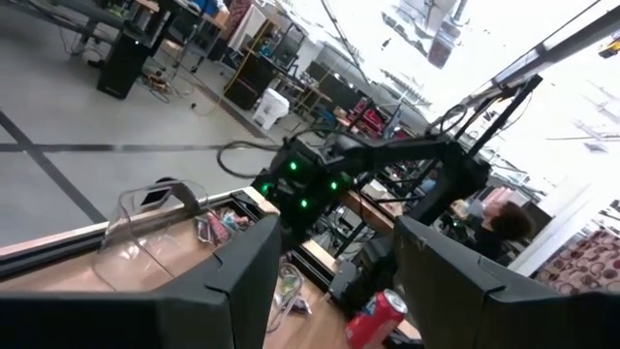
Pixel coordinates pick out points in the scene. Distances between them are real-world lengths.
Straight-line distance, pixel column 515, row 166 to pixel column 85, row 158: 510 centimeters.
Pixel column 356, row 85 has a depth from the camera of 516 centimeters.
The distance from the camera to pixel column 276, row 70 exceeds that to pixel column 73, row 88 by 267 centimeters.
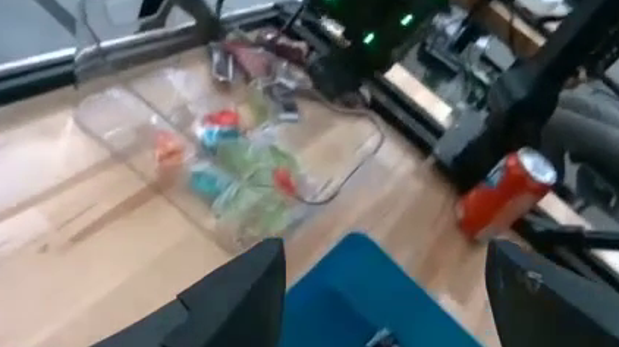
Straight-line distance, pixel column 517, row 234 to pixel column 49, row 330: 57 centimeters.
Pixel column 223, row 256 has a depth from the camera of 42 centimeters.
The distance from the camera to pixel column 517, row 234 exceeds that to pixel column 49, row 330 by 33 centimeters.
